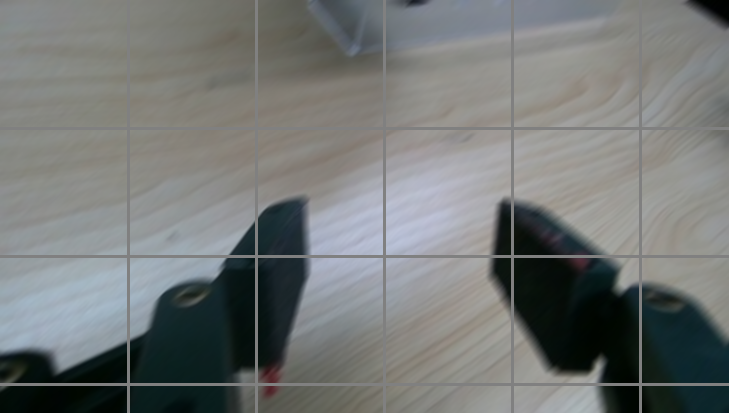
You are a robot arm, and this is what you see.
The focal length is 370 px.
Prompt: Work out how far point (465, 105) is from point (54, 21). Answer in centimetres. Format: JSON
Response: {"result_cm": 22}

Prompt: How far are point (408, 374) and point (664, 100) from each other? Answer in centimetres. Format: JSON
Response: {"result_cm": 31}

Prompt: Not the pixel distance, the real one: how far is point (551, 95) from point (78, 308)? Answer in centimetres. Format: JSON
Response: {"result_cm": 28}

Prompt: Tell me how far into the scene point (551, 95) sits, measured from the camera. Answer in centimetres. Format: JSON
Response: {"result_cm": 26}

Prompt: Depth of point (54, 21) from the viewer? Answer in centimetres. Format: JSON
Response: {"result_cm": 18}

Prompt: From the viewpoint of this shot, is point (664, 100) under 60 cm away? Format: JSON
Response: {"result": true}

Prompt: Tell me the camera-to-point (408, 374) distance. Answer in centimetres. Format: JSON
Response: {"result_cm": 13}

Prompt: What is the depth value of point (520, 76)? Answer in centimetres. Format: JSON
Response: {"result_cm": 26}

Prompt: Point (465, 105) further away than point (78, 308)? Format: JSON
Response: {"result": true}

